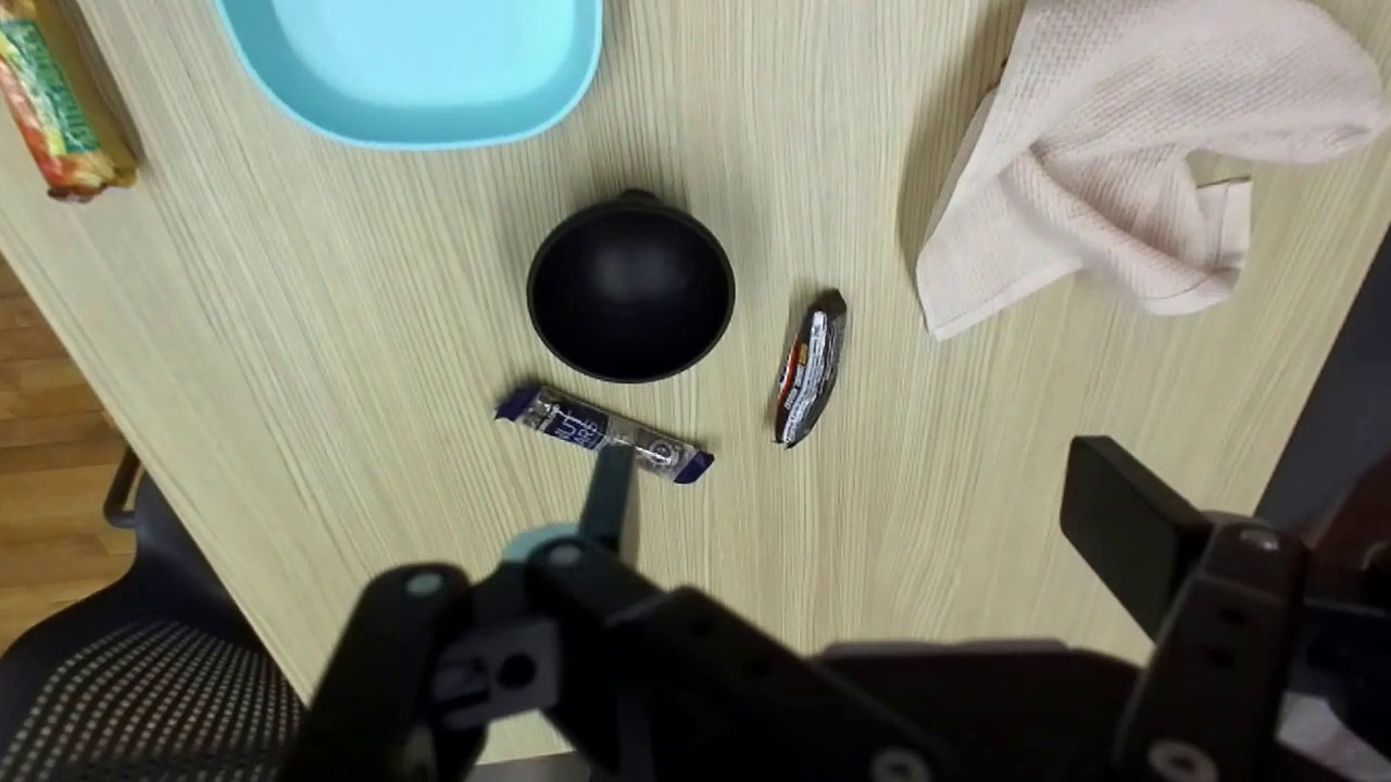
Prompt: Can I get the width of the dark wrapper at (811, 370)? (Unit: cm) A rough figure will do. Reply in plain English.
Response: The span of the dark wrapper at (811, 370) from edge to edge is 4 cm.

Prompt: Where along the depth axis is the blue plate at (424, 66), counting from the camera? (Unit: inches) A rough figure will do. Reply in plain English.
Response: The depth of the blue plate at (424, 66) is 17 in.

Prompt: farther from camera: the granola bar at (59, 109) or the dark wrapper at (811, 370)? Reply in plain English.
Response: Of the granola bar at (59, 109) and the dark wrapper at (811, 370), the one farther from the camera is the dark wrapper.

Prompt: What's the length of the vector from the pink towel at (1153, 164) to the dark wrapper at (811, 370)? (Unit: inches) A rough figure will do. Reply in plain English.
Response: Going straight from the pink towel at (1153, 164) to the dark wrapper at (811, 370) covers 10 in.

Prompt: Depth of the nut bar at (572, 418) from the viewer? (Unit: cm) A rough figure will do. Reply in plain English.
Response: In this image, the depth of the nut bar at (572, 418) is roughly 56 cm.

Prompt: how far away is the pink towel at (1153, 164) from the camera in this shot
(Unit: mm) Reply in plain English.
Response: The depth of the pink towel at (1153, 164) is 496 mm.

